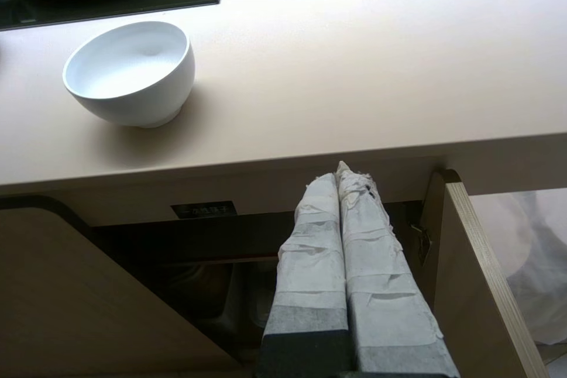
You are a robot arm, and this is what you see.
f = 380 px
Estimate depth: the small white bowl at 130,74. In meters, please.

0.388 meters

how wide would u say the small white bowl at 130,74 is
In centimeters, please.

11.7 centimeters

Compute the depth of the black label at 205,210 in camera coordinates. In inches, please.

16.4 inches

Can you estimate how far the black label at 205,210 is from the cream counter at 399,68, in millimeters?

255 millimeters

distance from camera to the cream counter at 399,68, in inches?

15.1 inches

